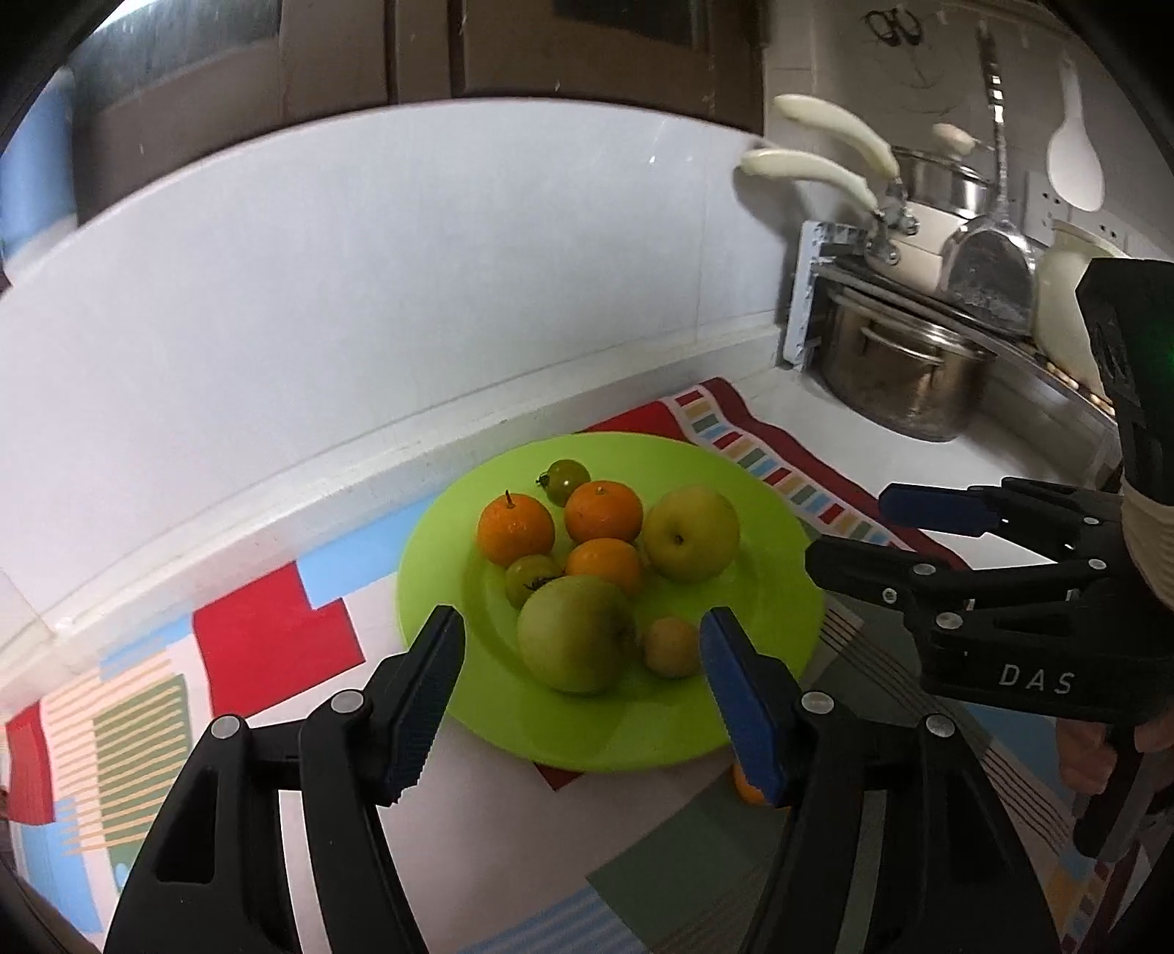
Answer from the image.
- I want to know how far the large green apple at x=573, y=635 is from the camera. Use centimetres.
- I'd estimate 16.1 centimetres.
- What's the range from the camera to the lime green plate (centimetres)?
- I'd estimate 21.9 centimetres.
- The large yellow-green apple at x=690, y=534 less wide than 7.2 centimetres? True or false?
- true
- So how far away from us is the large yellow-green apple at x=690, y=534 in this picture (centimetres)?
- Around 20.8 centimetres.
